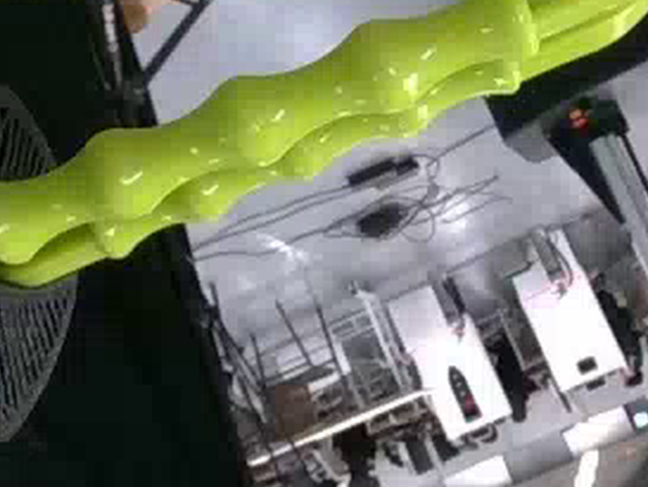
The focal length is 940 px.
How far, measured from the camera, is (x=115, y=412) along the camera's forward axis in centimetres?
108.7

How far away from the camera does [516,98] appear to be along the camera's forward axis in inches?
99.03

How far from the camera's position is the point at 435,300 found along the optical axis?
583.3 cm

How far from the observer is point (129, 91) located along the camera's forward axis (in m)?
1.29

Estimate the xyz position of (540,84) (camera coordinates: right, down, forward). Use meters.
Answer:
(0.580, -0.426, 2.476)

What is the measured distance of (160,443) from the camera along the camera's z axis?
1110 millimetres

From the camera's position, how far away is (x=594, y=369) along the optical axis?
5.90 m

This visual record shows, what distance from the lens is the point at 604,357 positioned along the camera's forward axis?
231.78 inches

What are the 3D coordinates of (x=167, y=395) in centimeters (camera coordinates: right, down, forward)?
(-18.6, 18.2, 112.7)

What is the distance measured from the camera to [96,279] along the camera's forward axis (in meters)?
1.11

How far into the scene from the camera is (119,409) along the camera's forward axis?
1.09m
